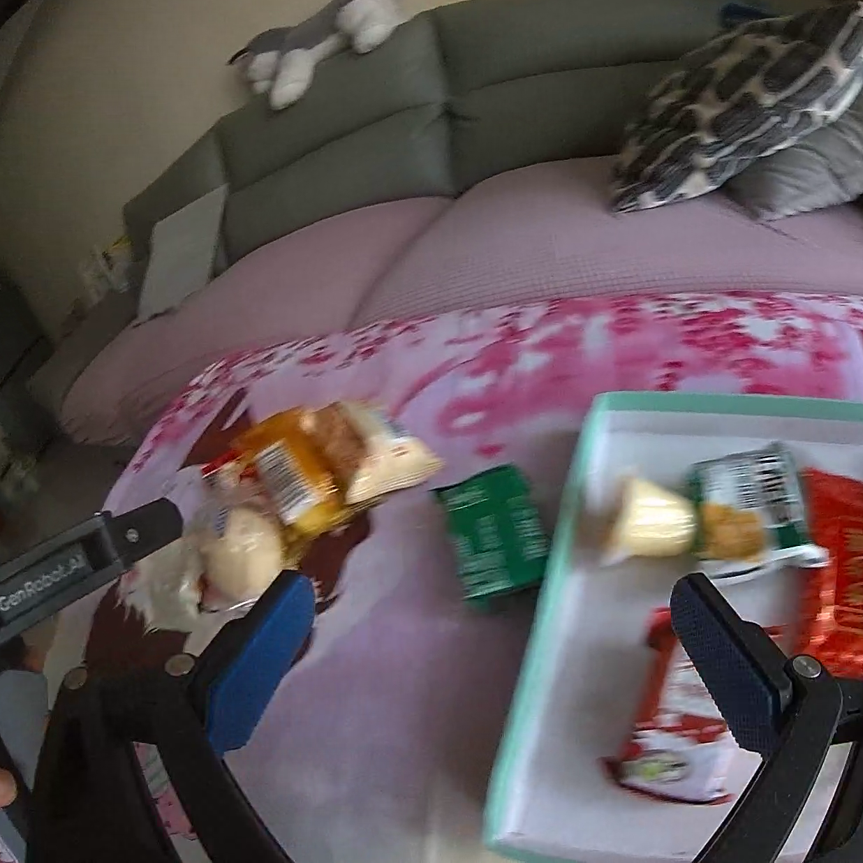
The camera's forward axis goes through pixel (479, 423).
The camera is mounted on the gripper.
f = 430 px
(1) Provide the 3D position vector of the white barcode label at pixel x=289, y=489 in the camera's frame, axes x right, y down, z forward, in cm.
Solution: (-11.5, 2.4, 22.8)
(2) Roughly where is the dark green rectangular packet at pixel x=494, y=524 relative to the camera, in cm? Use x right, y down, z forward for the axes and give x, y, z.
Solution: (0.3, 3.6, 20.2)
